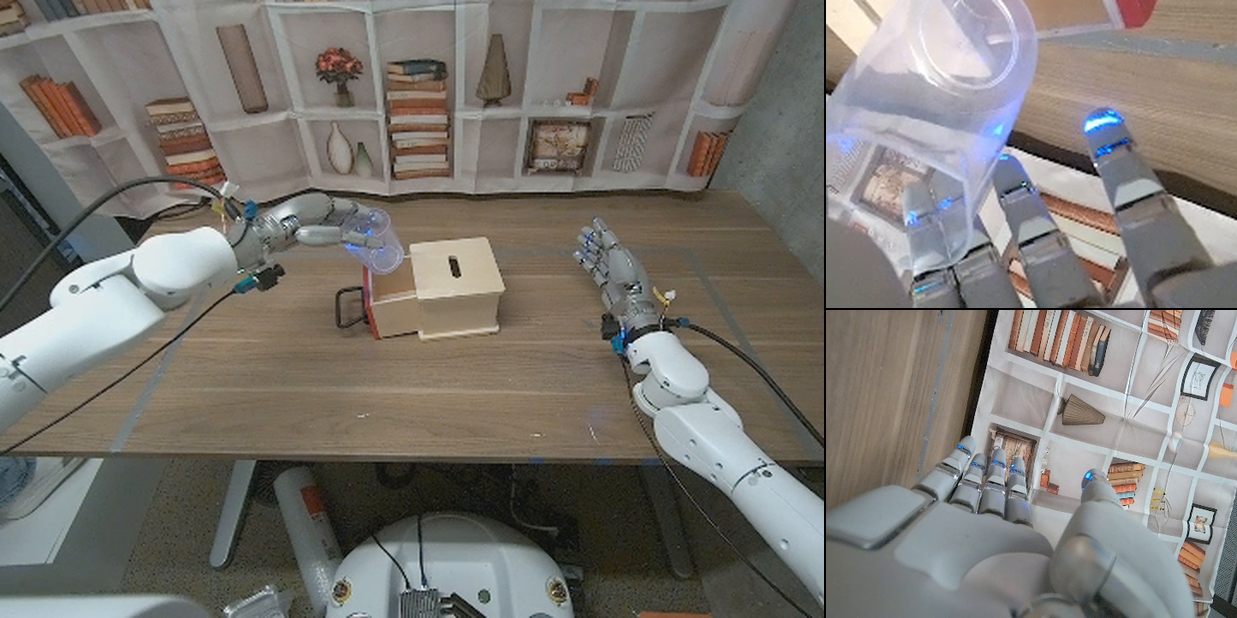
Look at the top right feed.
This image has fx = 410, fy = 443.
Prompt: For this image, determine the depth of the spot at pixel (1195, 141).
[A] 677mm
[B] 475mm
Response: B

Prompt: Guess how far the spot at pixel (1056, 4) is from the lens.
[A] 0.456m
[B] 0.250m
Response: B

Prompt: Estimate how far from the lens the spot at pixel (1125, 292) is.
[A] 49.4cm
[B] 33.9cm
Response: A

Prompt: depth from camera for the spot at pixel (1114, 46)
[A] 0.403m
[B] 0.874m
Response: A

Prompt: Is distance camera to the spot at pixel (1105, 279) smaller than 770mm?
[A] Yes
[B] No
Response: A

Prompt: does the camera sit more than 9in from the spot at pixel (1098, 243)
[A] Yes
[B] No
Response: A

